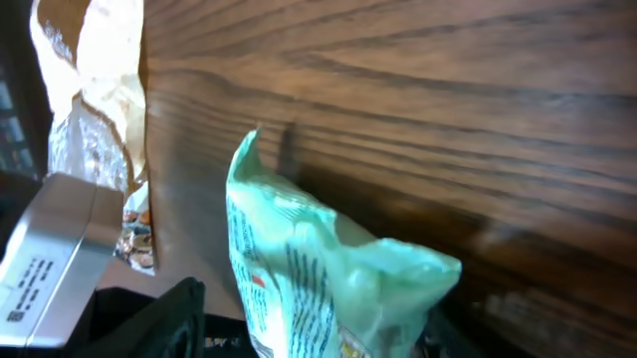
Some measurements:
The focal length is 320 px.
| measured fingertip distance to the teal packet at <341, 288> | 2.2 centimeters |
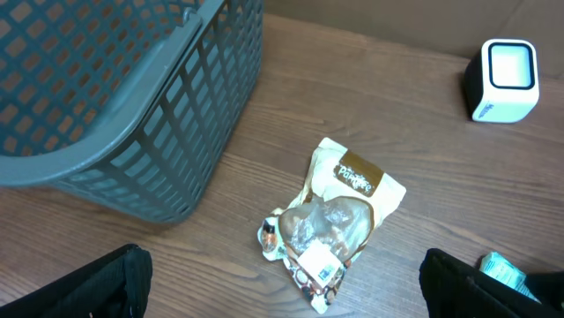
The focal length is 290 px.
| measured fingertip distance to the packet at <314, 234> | 30.2 centimeters |
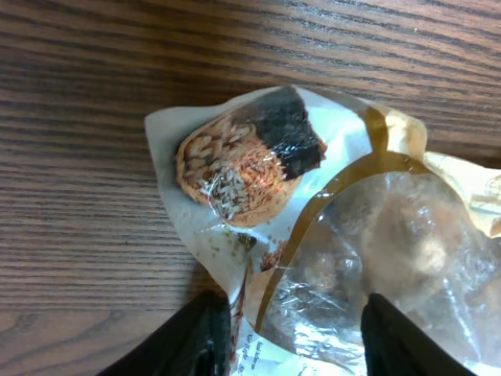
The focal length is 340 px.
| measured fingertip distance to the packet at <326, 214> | 3.0 centimeters |
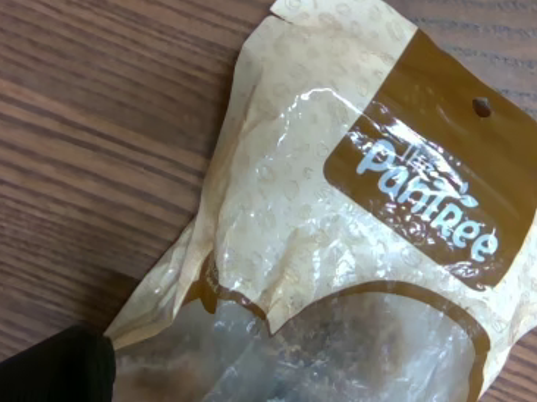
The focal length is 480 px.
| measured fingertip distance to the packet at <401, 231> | 6.4 centimeters |
